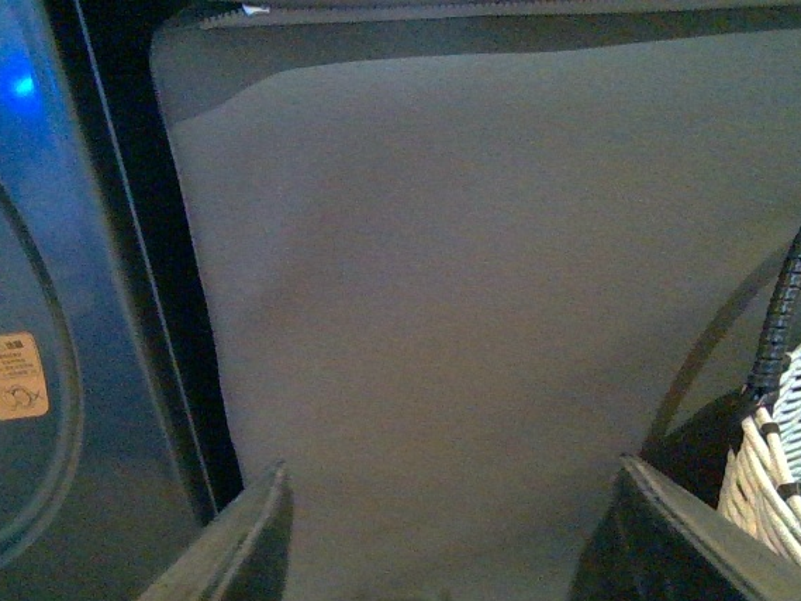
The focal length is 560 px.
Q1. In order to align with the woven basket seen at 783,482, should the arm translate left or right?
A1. right

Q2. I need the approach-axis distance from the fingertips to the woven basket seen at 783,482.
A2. 3.5 in

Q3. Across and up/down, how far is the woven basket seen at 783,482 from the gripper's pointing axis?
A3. right: 5.8 in and down: 3.5 in

